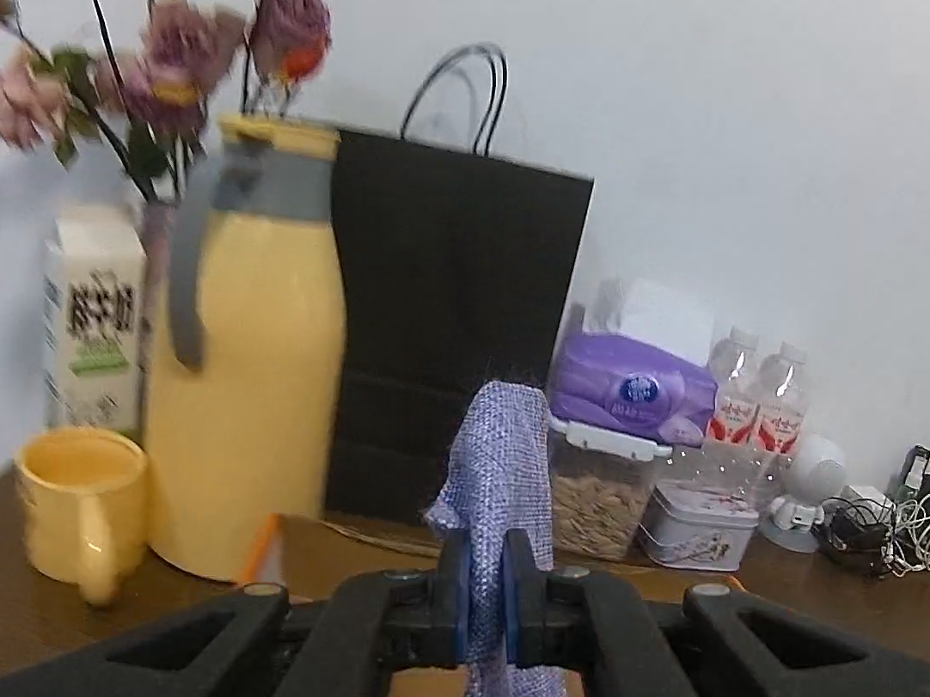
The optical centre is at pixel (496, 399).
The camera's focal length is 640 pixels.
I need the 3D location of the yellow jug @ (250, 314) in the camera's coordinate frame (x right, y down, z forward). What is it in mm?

(-145, -44, 372)

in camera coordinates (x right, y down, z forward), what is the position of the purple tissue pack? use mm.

(109, -2, 531)

